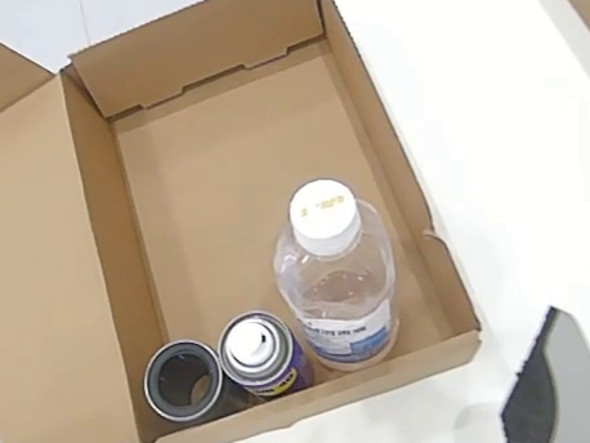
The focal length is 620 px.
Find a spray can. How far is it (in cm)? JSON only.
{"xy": [263, 357], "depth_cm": 34.1}
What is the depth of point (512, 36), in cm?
48.8
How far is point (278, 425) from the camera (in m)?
0.42
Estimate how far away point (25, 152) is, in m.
0.48
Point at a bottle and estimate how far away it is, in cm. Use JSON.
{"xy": [336, 272], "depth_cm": 29.4}
